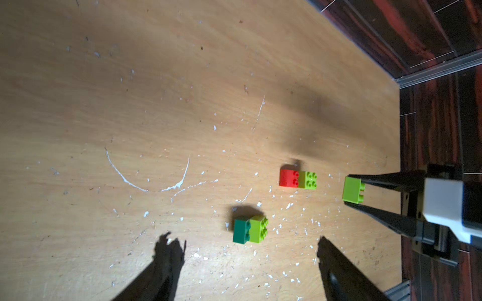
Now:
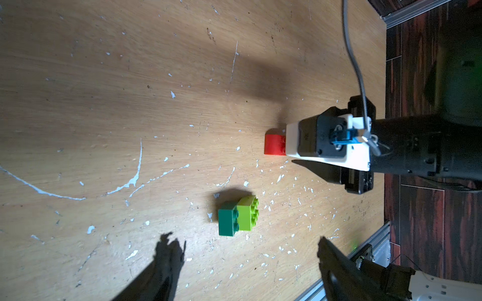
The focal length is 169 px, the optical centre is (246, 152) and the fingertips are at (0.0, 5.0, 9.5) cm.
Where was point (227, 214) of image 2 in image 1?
[241, 224]
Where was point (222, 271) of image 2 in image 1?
[230, 278]
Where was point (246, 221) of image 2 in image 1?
[256, 234]
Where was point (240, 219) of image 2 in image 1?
[251, 232]
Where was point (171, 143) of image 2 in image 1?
[208, 161]
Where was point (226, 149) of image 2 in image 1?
[246, 172]
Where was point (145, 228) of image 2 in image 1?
[179, 222]
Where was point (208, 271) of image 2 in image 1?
[218, 274]
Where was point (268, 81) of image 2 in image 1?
[285, 124]
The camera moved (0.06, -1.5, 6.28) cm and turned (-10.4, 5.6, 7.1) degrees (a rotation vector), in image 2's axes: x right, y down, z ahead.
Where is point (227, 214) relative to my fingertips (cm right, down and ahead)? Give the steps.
Match in image 1: (241, 224)
Lens distortion: small, but non-square pixels can throw off triangulation
Depth by eye: about 21.1 cm
Right of the camera: about -2.4 cm
Down from the camera: about 7.3 cm
Offset = (right, down, depth) - fingertips = (-2.4, 7.3, 21.1) - (0.0, 5.0, 9.5) = (-2.4, 2.3, 11.6) cm
Is that point where the fingertips would close? no
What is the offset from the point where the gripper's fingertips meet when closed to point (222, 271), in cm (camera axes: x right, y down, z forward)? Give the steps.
Match in image 1: (230, 278)
Lens distortion: small
Without the rotation = (230, 278) rotated by (10.4, -5.6, -7.1) degrees = (228, 238)
Parallax in y = 238 - 271 = -33 px
Pixels from centre = 238 - 152 = 86 px
Depth = (focal length * move down - pixels from centre * move ahead) / parallax = (169 * (-1.5) - 86 * 6.28) / (-33) = (-253.5 - 540.08) / (-33) = -793.58 / (-33) = 24.0 cm
Right of the camera: about -3.4 cm
Down from the camera: about 15.8 cm
Offset = (right, down, depth) - fingertips = (-3.4, 15.8, 24.0) - (0.0, 5.0, 9.5) = (-3.4, 10.8, 14.5) cm
Is that point where the fingertips would close? no
